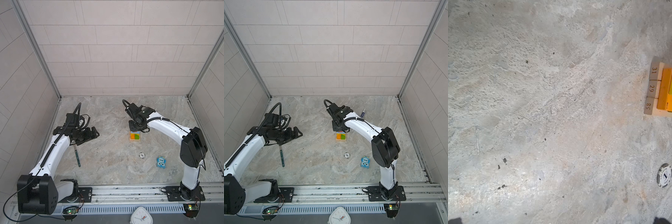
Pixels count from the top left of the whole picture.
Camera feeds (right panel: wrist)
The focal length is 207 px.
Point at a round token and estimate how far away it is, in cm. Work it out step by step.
Position in the image: (664, 175)
Edges: (664, 163), (664, 186)
Size in the image = 186 - 163 = 23 px
Physical size ~ 4.1 cm
Depth = focal length * physical size / size in the image = 207 * 4.1 / 23 = 36.9 cm
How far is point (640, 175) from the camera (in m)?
0.338
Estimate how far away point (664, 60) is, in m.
0.333
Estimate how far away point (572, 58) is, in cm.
24.4
